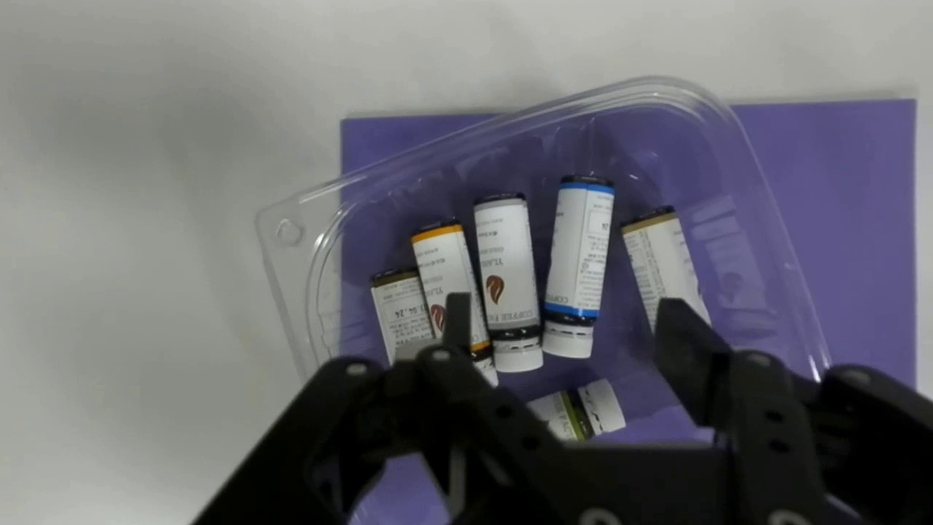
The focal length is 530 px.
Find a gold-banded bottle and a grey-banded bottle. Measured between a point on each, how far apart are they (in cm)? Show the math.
Gold-banded bottle: at (659, 256), depth ≈ 22.3 cm
Grey-banded bottle: at (511, 240), depth ≈ 22.9 cm
Offset in the image plane ≈ 6.2 cm
Depth offset = 22.9 − 22.3 = 0.6 cm
Total distance = √(offset in the image plane² + depth offset²) = √(6.2² + 0.6²) = 6.2 cm
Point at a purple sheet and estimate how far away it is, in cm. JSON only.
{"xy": [860, 219], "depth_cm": 23.1}
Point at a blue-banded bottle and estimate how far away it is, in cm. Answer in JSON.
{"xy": [579, 247], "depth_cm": 22.6}
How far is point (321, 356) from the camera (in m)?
0.262
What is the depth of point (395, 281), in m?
0.237
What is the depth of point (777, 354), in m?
0.236
